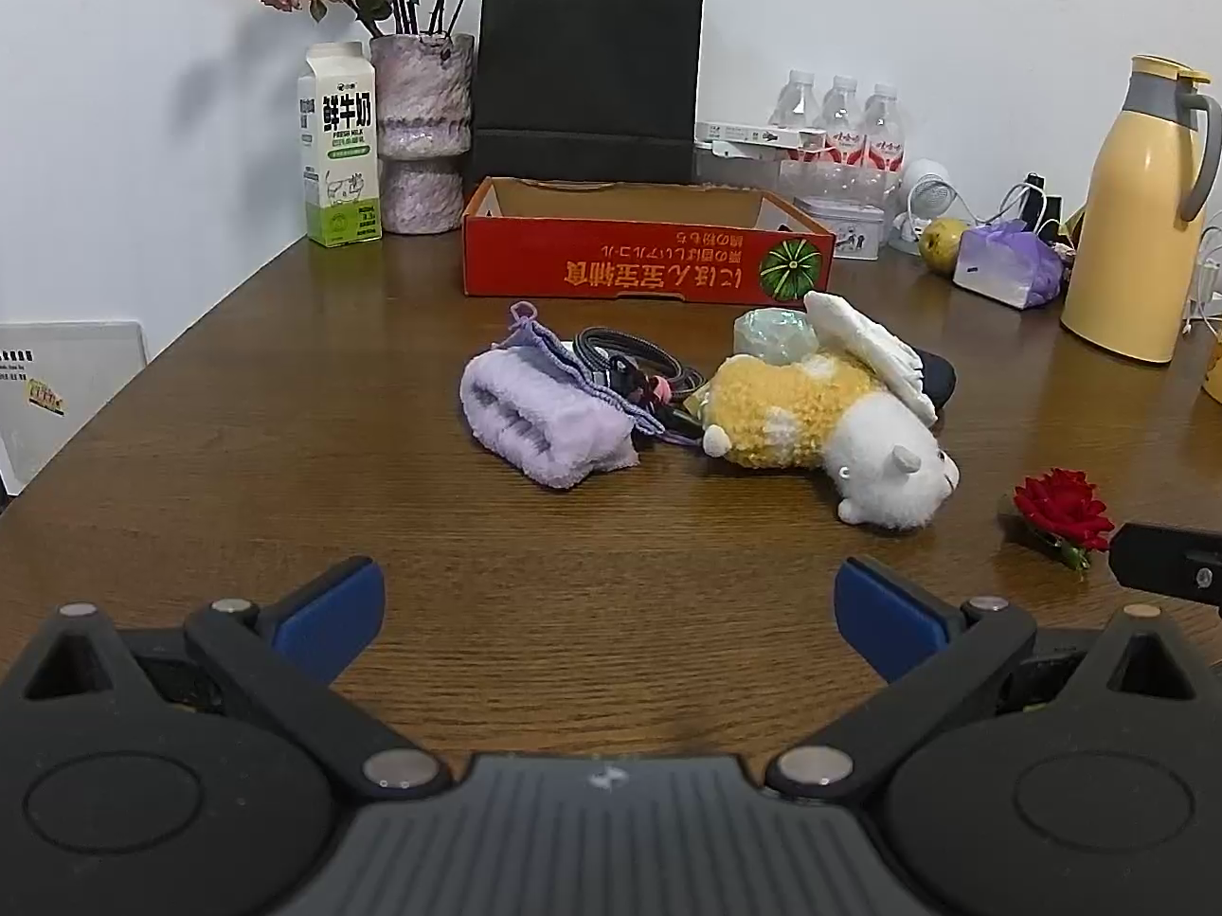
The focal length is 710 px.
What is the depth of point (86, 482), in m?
0.311
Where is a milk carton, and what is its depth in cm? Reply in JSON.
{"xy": [337, 92], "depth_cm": 67.9}
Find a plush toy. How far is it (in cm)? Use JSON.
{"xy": [853, 412], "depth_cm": 33.9}
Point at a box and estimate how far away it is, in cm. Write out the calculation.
Pixel: (531, 237)
Endpoints: (464, 235), (833, 250)
Apparent size = √((833 − 464)² + (250 − 235)²) = 369 px
Physical size ≈ 32.2 cm
Distance = focal length × physical size ÷ apparent size = 710 × 32.2 ÷ 369 = 62.0 cm
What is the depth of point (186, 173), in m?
0.840
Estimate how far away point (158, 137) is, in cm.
81.2
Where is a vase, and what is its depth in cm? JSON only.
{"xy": [422, 70], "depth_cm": 70.9}
